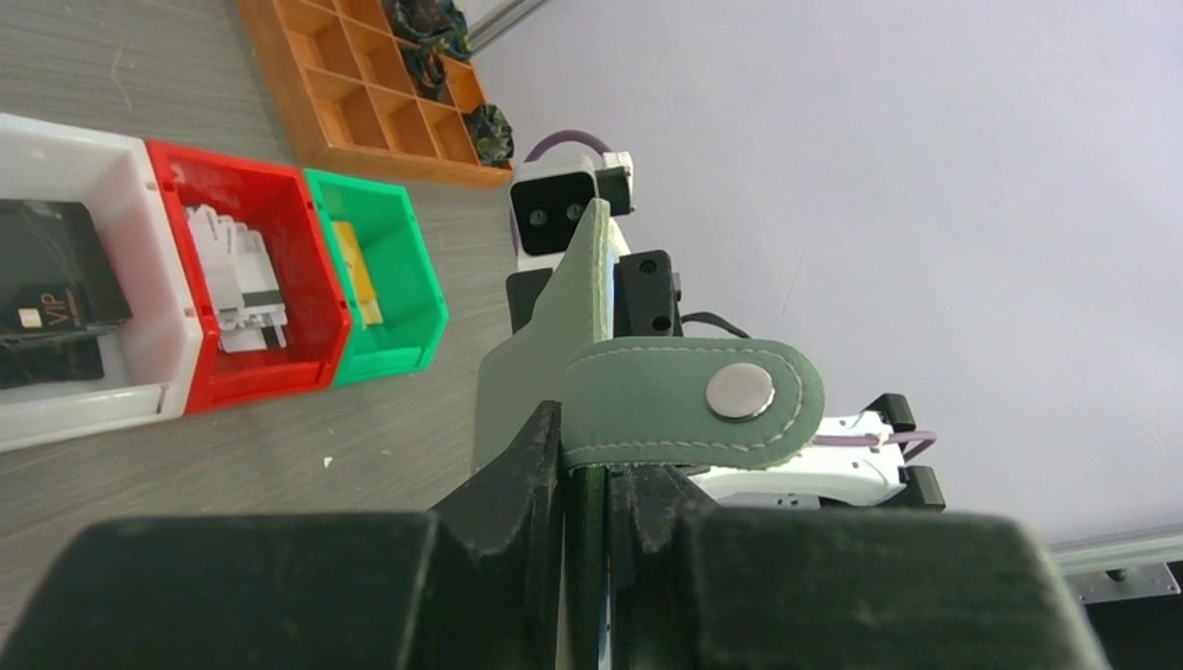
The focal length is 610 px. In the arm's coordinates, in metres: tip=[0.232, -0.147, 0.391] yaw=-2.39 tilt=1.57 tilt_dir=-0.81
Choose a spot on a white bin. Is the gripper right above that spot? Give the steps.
White bin: at (63, 164)
Going straight down, the gripper lands at: (3, 642)
Gap right in the image ≈ -0.120 m (as if seen from straight overhead; perspective puts the point's pixel right of the landing spot)
Gap up in the image ≈ 0.238 m
Image right, in the arm's axes = (cos(yaw), sin(yaw)) = (cos(-2.39), sin(-2.39)) = (-0.731, -0.683)
Image up, in the arm's axes = (-sin(yaw), cos(yaw)) = (0.683, -0.731)
Move = gap right × image right + gap up × image up = -0.120 × (-0.731, -0.683) + 0.238 × (0.683, -0.731) = (0.250, -0.092) m
New position = tip + move = (0.232, -0.147) + (0.250, -0.092) = (0.482, -0.239) m
Distance to move = √(0.250² + (-0.092)²) = 0.266 m
Lined up (within 0.02 m)? 0.266 ≥ 0.02, so no
